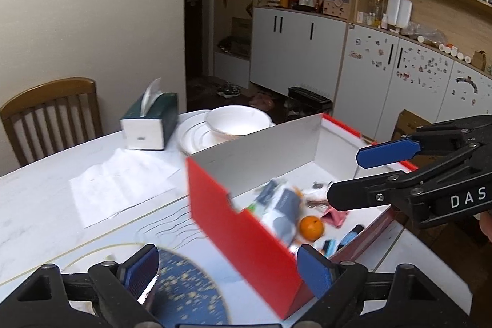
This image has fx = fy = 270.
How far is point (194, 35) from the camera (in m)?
2.791
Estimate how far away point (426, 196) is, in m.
0.107
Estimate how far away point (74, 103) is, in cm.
99.5
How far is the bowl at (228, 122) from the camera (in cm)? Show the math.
True span ≈ 10.7 cm
Edge pixels: (209, 127), (265, 113)
Span in pixels = √((265 − 209)² + (127 − 113)²) = 58 px
Depth = focal length × true span / span in pixels = 270 × 10.7 / 58 = 49.8 cm
